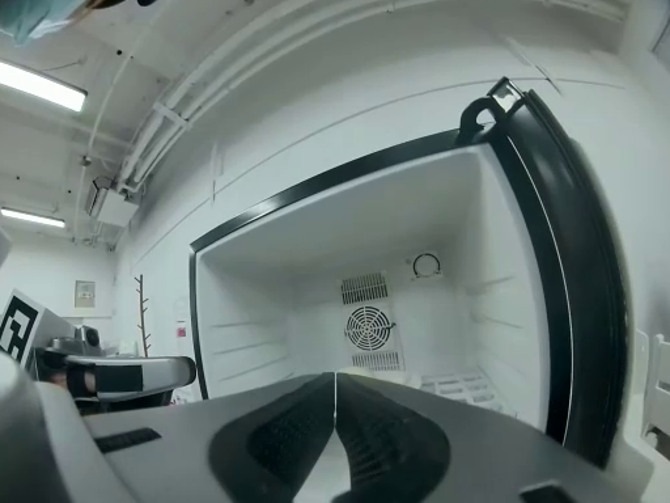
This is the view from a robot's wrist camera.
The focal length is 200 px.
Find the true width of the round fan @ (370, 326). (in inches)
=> 3.1in
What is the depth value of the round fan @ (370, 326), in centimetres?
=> 34.4cm
